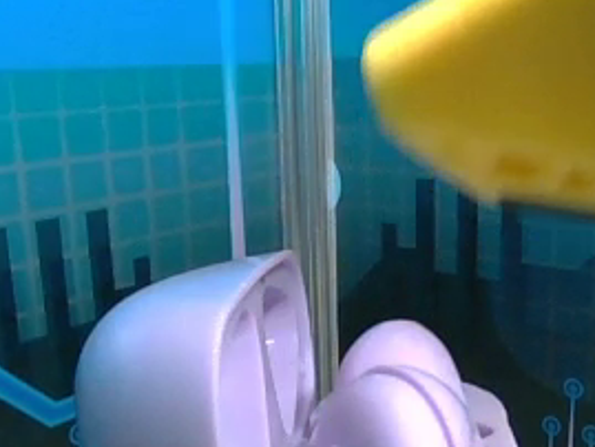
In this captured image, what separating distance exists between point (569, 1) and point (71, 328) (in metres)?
0.58

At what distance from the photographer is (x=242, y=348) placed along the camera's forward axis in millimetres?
72

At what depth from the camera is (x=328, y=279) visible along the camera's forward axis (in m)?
0.85

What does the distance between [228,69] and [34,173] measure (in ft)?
0.69

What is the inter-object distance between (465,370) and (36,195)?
39.7 centimetres

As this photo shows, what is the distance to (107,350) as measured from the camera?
0.224 ft

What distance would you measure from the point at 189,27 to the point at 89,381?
0.69 metres

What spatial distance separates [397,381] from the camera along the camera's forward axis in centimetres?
6.5

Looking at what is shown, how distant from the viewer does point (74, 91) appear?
65.7 cm

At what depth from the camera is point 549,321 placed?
0.71m

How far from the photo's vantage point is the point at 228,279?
2.97 inches

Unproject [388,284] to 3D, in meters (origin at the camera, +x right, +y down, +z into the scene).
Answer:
(0.087, 0.058, 0.816)

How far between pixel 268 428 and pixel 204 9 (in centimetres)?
70.8

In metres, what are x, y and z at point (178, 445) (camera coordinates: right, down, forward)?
(-0.008, 0.016, 0.063)

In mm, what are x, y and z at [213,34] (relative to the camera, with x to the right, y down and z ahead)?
(-70, -161, 756)

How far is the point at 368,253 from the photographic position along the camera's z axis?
2.706ft

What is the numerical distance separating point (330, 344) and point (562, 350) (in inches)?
9.54

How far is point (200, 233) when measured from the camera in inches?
30.08
